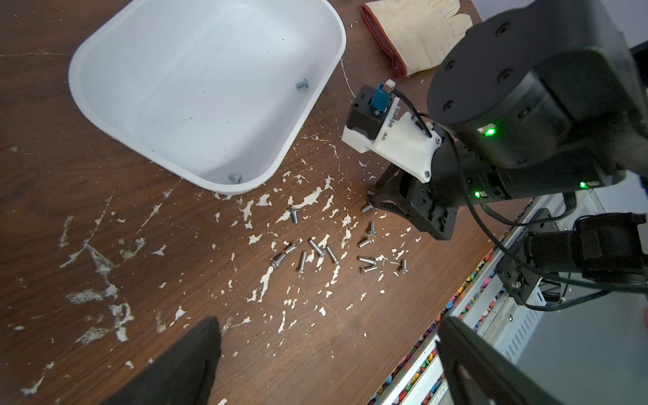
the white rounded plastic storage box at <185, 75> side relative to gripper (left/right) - Left.
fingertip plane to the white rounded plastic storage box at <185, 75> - 21.5 cm.
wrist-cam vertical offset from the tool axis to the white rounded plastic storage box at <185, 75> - 9.0 cm up.
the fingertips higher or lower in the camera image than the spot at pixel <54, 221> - Lower.
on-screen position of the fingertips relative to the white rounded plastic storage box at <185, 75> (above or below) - Below.
